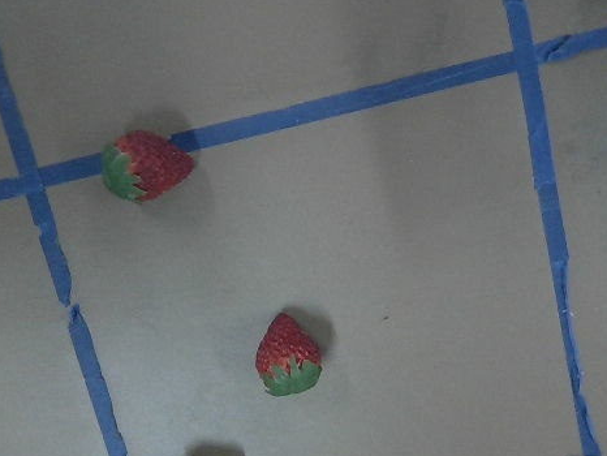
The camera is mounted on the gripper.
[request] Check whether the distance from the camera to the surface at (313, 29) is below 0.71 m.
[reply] Yes
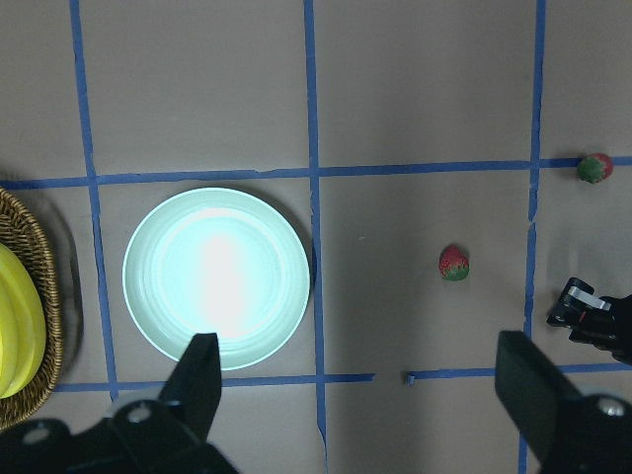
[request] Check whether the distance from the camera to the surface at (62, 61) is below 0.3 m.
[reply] No
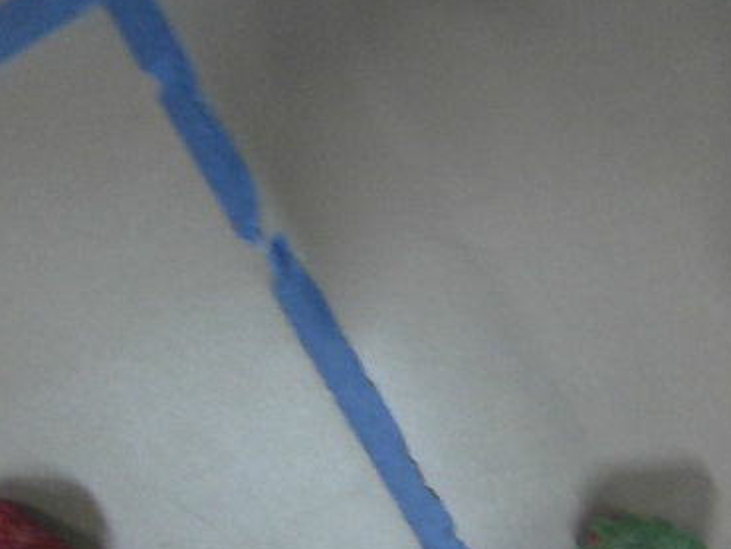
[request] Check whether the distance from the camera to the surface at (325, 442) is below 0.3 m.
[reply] Yes
